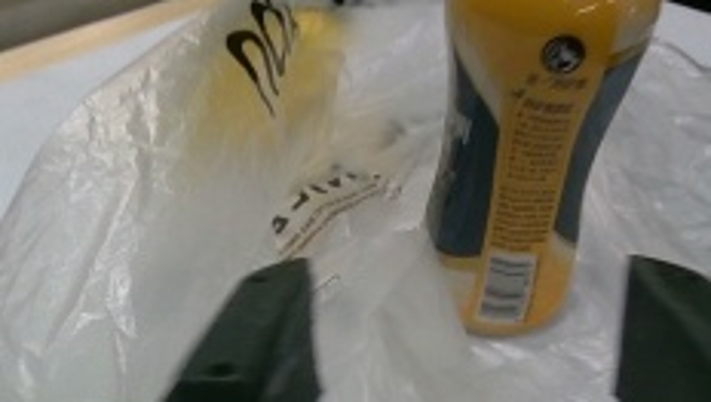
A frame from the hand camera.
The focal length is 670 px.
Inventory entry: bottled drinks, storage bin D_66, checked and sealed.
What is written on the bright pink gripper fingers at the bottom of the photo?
The gripper fingers are black, not pink.
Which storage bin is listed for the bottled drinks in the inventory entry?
Bin D_66
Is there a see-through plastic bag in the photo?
Yes, a see-through plastic bag is spread across the surface.
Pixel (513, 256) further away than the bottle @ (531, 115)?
Yes.
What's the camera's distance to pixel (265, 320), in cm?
8.4
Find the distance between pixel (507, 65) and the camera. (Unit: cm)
18.3
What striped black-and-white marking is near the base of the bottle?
A barcode
